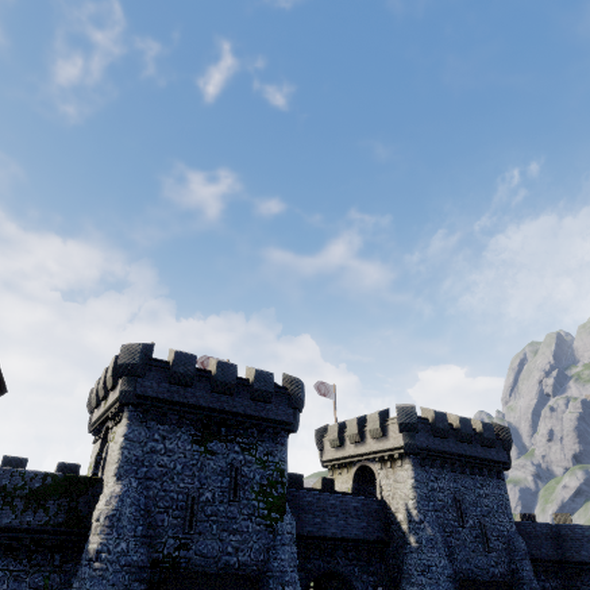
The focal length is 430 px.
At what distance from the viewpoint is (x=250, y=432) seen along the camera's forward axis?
25.1 metres

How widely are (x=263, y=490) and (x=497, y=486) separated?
66.6 feet

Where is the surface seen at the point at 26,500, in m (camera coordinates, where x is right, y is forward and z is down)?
(-13.22, 19.79, 10.17)

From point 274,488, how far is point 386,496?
1126 cm

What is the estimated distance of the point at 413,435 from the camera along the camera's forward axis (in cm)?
3133

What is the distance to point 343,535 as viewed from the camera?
28754 mm

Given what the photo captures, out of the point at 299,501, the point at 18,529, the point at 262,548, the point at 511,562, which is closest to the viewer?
the point at 18,529

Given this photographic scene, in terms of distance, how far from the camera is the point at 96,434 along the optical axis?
27.6 metres

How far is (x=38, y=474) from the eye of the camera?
20.5 m

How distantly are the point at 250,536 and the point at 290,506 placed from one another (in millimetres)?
5380

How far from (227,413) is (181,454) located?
336 cm

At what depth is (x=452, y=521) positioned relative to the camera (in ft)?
101

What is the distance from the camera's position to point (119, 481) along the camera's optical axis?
2020cm

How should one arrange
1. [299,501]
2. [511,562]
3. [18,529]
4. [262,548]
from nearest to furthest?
1. [18,529]
2. [262,548]
3. [299,501]
4. [511,562]

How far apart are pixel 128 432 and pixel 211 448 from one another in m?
4.61

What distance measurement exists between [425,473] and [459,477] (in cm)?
337

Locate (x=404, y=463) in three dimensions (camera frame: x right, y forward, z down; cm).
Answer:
(752, 3141, 1209)

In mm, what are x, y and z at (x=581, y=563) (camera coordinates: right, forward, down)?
(21699, 35537, 20841)

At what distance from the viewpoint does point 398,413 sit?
105 feet

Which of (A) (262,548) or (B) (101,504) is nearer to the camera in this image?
(B) (101,504)

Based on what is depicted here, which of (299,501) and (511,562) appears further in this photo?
(511,562)

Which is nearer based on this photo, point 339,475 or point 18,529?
point 18,529

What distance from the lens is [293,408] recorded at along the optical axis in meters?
26.7
